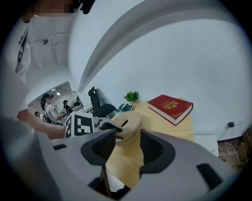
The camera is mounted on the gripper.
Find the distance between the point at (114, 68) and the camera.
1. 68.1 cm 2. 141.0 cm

1. 68.1 cm

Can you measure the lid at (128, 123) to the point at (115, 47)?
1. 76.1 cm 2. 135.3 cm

1. 76.1 cm

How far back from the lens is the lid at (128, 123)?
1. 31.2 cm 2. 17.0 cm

1. 31.2 cm

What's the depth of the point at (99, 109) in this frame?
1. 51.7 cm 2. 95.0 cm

2. 95.0 cm

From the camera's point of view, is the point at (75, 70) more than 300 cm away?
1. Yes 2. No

2. No

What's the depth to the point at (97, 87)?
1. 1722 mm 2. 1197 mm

2. 1197 mm

